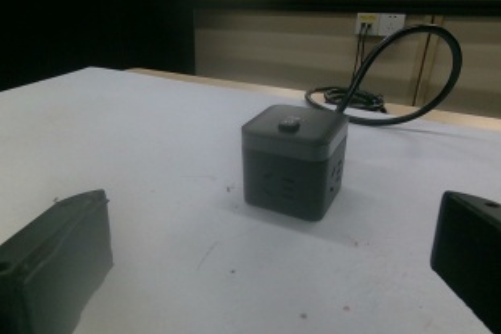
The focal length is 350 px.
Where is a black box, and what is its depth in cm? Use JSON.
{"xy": [293, 136], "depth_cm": 21.2}
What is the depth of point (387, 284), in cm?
18.2
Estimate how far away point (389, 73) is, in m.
1.374
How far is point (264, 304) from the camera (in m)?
0.174
